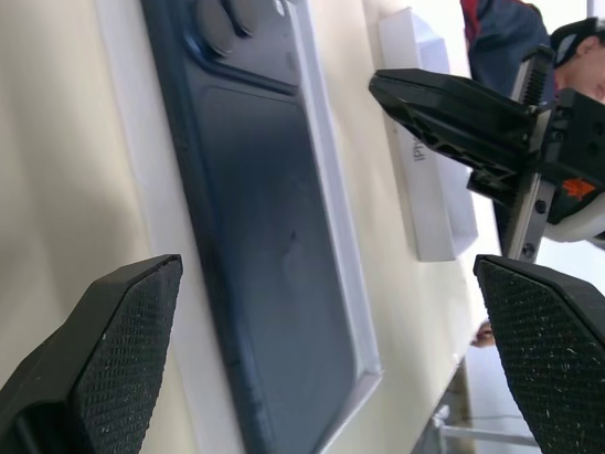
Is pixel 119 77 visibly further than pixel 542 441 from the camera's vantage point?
Yes

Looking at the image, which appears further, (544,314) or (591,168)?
(591,168)

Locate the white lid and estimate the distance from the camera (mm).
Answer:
(428,183), 334 mm

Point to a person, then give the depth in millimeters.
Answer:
(598, 53), 956 millimeters

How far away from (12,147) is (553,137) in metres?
0.186

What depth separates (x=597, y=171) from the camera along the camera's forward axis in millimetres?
174

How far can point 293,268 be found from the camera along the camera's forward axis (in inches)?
6.55

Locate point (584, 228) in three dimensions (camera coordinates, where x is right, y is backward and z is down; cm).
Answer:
(11.9, -18.5, 0.0)

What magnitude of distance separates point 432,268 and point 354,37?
194 mm

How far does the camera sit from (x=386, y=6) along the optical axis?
0.363m

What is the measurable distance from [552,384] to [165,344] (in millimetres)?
75

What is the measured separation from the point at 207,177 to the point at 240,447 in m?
0.087

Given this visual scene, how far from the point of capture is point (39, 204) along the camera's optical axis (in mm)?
101

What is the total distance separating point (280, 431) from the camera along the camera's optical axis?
0.144 meters

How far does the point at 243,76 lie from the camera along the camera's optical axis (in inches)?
6.07

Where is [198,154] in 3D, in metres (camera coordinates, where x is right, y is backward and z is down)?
(-0.032, -0.132, -0.022)

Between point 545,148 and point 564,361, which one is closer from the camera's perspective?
point 564,361

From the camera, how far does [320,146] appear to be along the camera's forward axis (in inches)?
8.31

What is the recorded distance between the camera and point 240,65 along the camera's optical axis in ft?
0.501
